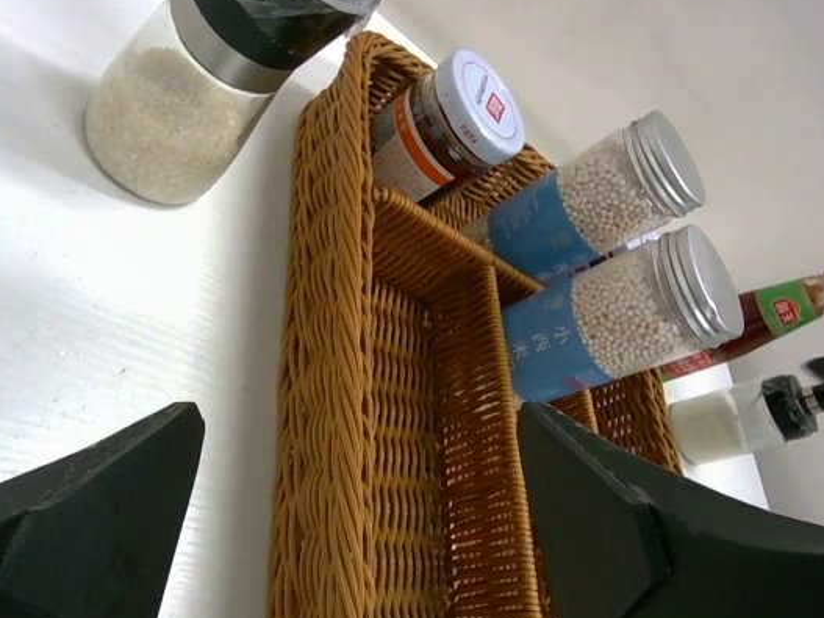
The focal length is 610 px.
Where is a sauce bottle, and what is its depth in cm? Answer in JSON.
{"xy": [779, 309], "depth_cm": 46.6}
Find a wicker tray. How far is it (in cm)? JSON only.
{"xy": [410, 606], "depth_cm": 28.4}
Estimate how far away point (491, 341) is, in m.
0.327
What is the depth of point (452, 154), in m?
0.312
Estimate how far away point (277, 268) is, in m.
0.315
